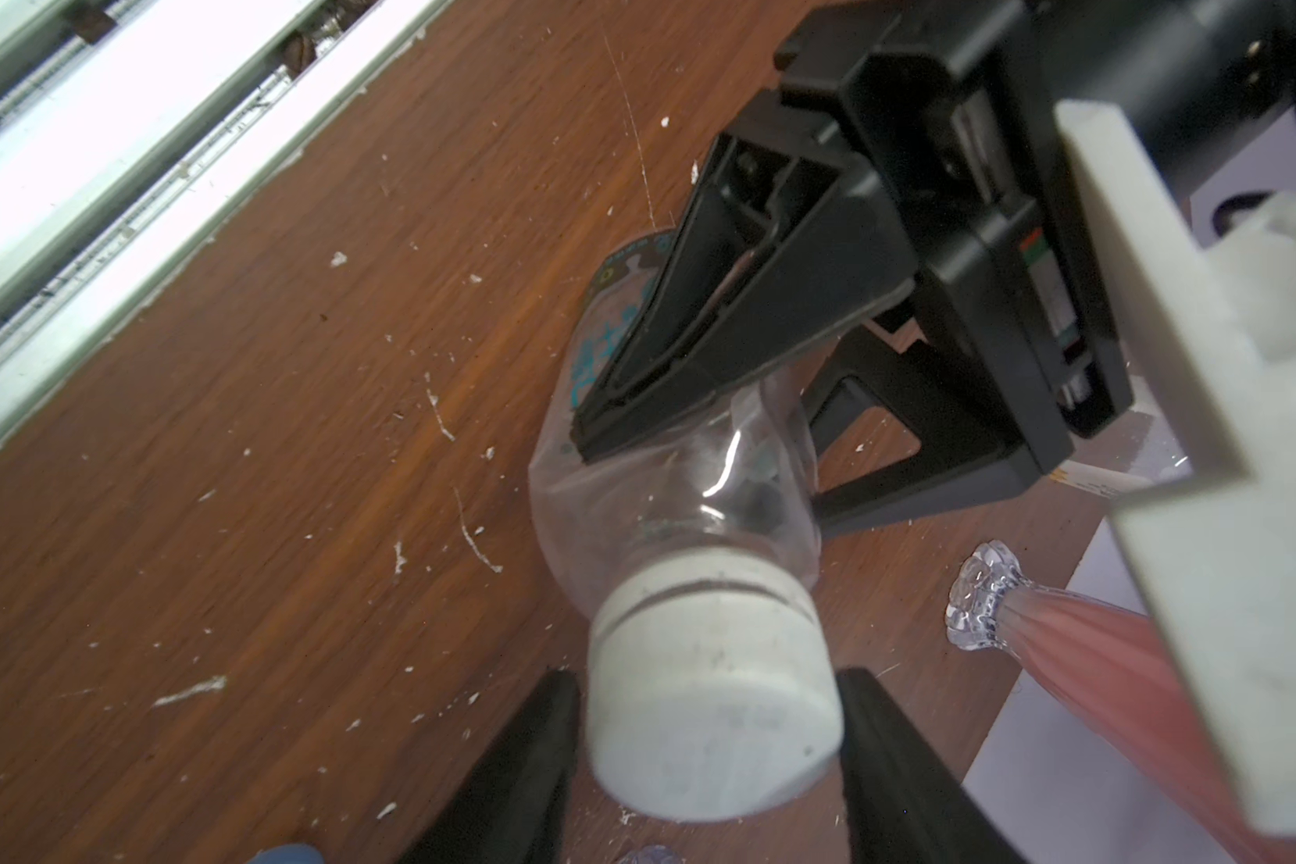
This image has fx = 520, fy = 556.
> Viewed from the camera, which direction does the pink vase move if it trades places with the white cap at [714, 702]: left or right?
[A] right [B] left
[B] left
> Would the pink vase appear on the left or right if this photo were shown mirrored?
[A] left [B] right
[A] left
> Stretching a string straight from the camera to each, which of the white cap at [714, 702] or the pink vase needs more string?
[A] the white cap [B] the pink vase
[B] the pink vase
